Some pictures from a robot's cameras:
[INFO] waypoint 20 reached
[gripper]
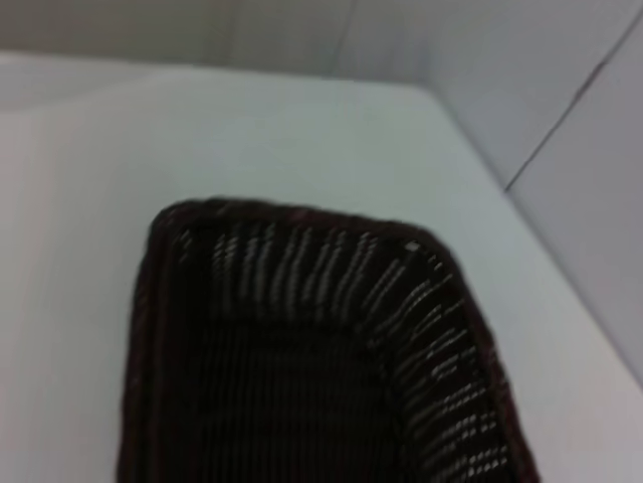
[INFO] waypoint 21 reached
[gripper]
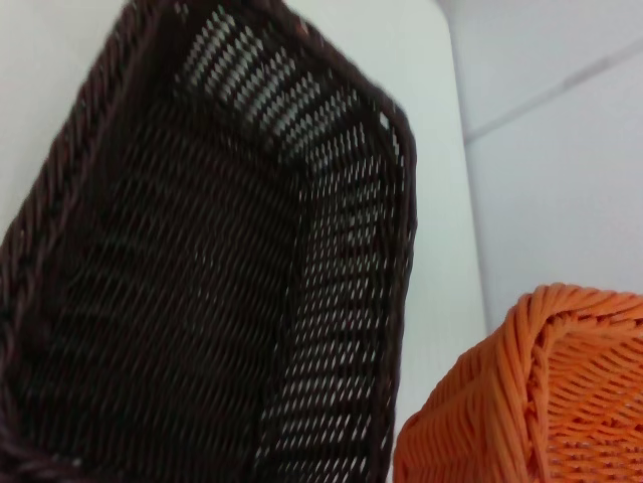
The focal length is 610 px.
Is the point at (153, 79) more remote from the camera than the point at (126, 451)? yes
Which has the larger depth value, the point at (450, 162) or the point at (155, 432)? the point at (450, 162)
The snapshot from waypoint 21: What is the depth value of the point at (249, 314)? 389 mm
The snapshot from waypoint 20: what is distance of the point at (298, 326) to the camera 410 mm
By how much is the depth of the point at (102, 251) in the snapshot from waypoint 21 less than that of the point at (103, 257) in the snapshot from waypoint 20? 79 mm
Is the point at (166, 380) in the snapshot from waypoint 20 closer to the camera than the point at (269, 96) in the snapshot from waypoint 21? yes
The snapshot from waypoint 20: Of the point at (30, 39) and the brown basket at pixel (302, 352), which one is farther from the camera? the point at (30, 39)
